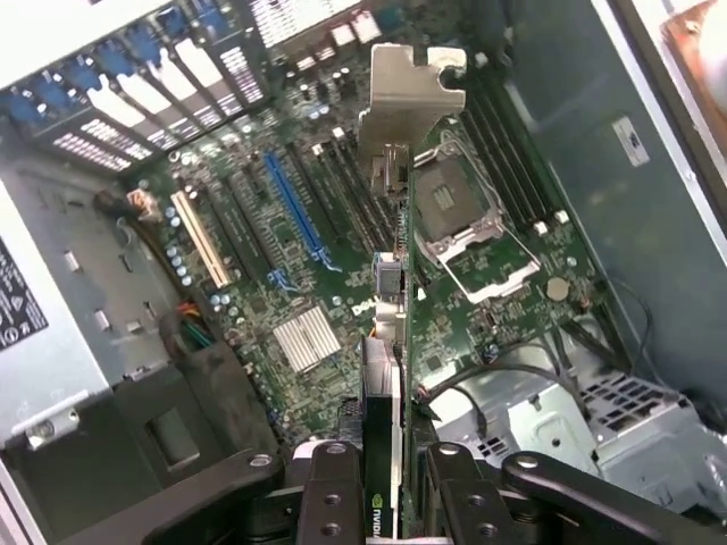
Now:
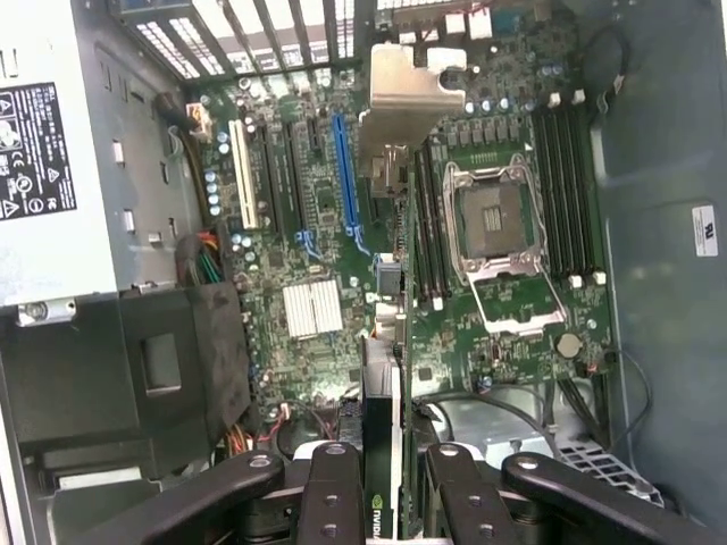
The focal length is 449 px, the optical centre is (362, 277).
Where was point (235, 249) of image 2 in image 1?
[217, 309]
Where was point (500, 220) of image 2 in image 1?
[451, 196]
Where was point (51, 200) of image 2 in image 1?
[24, 325]
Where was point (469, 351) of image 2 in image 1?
[467, 327]
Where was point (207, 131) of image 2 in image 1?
[154, 211]
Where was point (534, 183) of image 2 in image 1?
[470, 151]
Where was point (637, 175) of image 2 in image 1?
[558, 111]
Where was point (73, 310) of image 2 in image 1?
[76, 418]
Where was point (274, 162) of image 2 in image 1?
[225, 218]
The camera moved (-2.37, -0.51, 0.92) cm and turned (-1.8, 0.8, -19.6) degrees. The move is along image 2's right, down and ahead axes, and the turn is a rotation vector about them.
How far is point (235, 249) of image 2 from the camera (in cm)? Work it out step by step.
Match in image 1: (217, 309)
Lens distortion: small
Corrected for the turn = (217, 309) rotated by (1.8, -0.8, 19.6) degrees = (210, 243)
Parallax in x = 210 - 235 = -25 px
Pixels from centre = 210 - 362 = -152 px
Depth = (focal length * move right - pixels from centre * move ahead) / parallax = (449 * (-2.37) - (-152) * 0.92) / (-25) = (-1064.13 - (-139.84)) / (-25) = -924.29 / (-25) = 37.0 cm
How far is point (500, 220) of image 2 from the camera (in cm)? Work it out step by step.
Match in image 1: (451, 196)
Lens distortion: small
Corrected for the turn = (451, 196) rotated by (1.8, -0.8, 19.6) degrees = (469, 216)
Parallax in x = 469 - 500 = -31 px
Pixels from centre = 469 - 362 = 107 px
Depth = (focal length * move right - pixels from centre * move ahead) / parallax = (449 * (-2.37) - 107 * 0.92) / (-31) = (-1064.13 - 98.44) / (-31) = -1162.57 / (-31) = 37.5 cm
